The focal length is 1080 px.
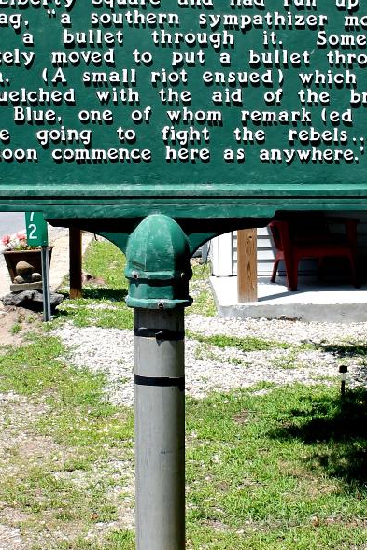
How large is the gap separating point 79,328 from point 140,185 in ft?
24.6

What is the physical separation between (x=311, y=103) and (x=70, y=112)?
73 cm

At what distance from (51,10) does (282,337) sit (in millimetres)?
7312

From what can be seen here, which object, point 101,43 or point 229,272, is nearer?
point 101,43

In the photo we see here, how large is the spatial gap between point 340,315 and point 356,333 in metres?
0.68

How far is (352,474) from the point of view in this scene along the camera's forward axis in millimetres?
6196

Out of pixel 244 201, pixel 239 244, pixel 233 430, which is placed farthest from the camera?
pixel 239 244

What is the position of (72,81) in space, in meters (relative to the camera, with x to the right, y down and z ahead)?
(-0.33, -0.57, 3.19)

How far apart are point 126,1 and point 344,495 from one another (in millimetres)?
3498

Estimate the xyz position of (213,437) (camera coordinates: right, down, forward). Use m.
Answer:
(0.19, 1.05, 6.93)

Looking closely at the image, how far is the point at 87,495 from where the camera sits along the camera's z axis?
19.7 feet

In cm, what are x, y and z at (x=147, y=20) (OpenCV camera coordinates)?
(-11, -76, 320)

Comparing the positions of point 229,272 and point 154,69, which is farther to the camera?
point 229,272

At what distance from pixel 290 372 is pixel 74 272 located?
4.14 m

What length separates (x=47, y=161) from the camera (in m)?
3.18

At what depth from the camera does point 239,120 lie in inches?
127

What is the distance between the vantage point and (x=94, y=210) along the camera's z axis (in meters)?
3.15

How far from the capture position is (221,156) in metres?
3.21

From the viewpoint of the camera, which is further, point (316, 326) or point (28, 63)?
point (316, 326)

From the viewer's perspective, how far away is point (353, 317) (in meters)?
11.2

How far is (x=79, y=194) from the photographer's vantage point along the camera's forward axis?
10.3 ft

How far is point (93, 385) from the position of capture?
327 inches

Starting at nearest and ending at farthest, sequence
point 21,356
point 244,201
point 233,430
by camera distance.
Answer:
point 244,201, point 233,430, point 21,356
